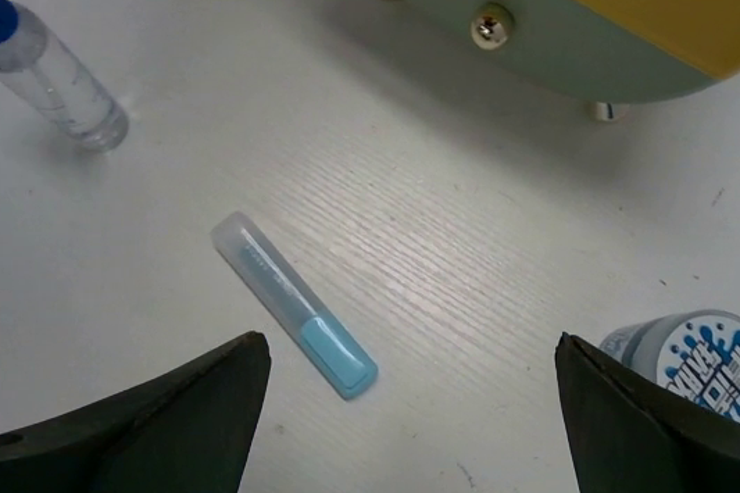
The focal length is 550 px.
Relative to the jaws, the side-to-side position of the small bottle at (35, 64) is 6.7 inches to the left.
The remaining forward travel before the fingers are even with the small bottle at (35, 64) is 5.5 inches.
